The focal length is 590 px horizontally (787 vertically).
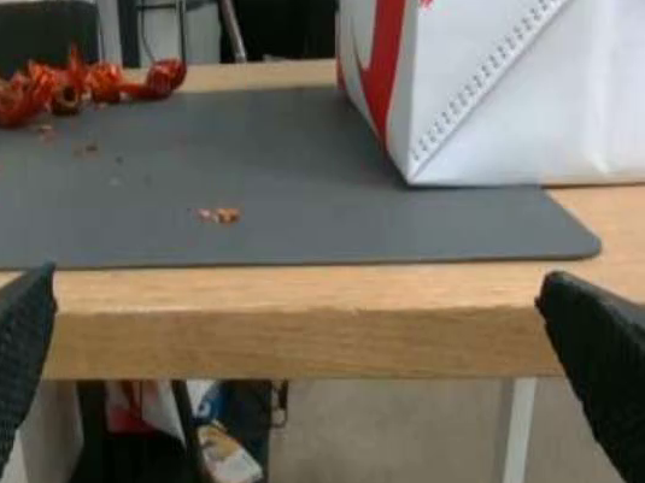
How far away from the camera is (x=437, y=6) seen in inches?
10.93

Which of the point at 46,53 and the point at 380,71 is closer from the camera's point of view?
the point at 380,71

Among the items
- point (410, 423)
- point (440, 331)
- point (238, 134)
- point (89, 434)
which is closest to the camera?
point (440, 331)

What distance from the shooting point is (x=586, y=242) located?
0.23m

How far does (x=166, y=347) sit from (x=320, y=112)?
0.31 m

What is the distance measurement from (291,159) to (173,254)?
0.443 ft

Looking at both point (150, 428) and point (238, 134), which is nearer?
point (238, 134)

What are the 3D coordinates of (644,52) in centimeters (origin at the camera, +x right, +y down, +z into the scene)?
(14.9, -6.7, 29.7)

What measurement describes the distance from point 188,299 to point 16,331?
0.10 m

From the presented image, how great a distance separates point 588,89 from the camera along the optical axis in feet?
0.97

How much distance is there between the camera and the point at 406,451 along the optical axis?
1.46 meters

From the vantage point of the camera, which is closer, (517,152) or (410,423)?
(517,152)

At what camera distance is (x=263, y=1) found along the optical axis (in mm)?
2722

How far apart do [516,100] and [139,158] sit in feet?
0.74

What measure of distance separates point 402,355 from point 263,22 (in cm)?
268.5

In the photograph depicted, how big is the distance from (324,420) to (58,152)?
48.50 inches

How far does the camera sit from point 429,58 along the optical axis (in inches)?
11.14

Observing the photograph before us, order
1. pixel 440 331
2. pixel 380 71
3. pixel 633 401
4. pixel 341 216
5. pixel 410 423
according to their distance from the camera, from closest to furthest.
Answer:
pixel 633 401 → pixel 440 331 → pixel 341 216 → pixel 380 71 → pixel 410 423

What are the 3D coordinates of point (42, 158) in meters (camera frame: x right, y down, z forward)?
(-0.189, -0.042, 0.375)

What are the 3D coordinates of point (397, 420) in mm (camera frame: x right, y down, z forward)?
(188, 351, 1554)

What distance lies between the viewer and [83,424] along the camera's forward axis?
116.7 centimetres

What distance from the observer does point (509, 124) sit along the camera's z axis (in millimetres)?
294

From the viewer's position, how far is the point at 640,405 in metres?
0.10
